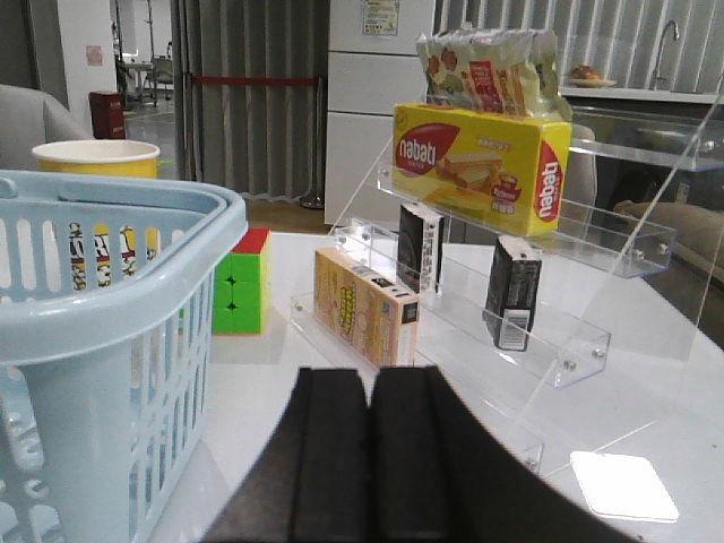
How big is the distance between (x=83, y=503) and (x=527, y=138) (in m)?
0.381

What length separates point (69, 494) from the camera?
0.835ft

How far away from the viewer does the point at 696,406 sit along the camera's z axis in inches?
19.65

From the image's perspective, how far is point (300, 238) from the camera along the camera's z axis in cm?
88.5

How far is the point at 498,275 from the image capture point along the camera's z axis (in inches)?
16.57

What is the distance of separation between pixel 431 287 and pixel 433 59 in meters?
0.238

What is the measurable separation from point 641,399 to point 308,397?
49.3 centimetres

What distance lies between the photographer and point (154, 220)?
15.71 inches

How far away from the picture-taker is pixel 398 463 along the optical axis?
8.5 cm

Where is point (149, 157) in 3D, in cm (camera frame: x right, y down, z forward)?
(-20.7, -10.0, 55.6)

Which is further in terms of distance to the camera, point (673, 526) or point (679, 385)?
point (679, 385)

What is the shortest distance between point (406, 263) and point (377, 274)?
0.030m

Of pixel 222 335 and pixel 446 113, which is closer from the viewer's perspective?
pixel 446 113

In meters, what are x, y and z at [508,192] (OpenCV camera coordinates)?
(0.126, -0.055, 0.469)

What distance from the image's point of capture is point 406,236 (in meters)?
0.522

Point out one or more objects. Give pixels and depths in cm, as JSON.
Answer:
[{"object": "tissue", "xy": [511, 289], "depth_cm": 40.3}]

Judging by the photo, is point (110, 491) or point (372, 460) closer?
point (372, 460)

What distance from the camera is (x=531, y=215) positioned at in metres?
0.456
